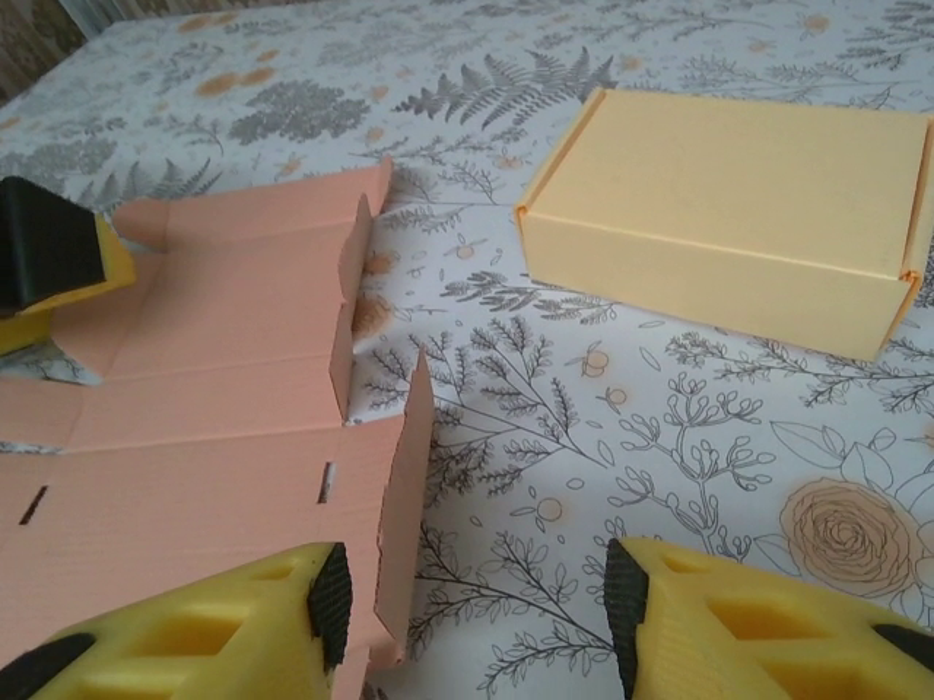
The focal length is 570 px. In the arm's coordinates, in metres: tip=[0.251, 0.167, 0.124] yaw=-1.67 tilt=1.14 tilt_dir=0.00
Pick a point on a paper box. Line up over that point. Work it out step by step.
Paper box: pixel (769, 219)
Where the gripper would land: (556, 682)
Offset right in the image ≈ 0.102 m
Offset up in the image ≈ 0.142 m
Image right, in the arm's axes = (cos(yaw), sin(yaw)) = (cos(-1.67), sin(-1.67)) = (-0.099, -0.995)
Image up, in the arm's axes = (-sin(yaw), cos(yaw)) = (0.995, -0.099)
Move = offset right × image right + offset up × image up = 0.102 × (-0.099, -0.995) + 0.142 × (0.995, -0.099) = (0.131, -0.116) m
Target = tip + move = (0.251, 0.167) + (0.131, -0.116) = (0.382, 0.051) m
Distance to move = √(0.131² + (-0.116)²) = 0.175 m
Lined up to begin with (within 0.02 m)? 0.175 ≥ 0.02, so no
